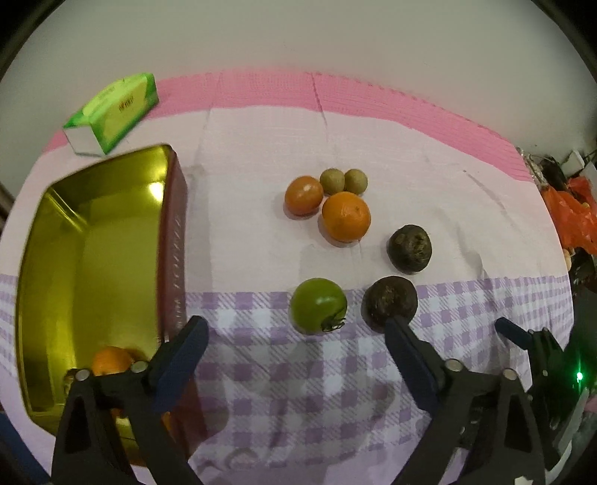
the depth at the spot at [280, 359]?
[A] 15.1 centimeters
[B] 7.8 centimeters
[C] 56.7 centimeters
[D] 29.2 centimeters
A
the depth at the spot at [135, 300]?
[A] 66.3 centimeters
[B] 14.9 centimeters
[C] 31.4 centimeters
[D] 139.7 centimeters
B
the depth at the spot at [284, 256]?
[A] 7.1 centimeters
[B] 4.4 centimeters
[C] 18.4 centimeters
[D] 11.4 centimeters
C
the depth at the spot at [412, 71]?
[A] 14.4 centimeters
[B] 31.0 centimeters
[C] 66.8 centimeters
B
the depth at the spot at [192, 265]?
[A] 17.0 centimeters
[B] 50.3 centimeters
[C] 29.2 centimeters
A
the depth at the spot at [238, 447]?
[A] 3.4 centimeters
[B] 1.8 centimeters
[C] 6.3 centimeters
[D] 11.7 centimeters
D
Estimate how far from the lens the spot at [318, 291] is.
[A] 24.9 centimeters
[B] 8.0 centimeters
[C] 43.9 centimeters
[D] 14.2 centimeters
D
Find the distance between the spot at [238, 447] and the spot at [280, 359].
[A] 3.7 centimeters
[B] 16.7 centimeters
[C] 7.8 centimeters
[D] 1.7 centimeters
C
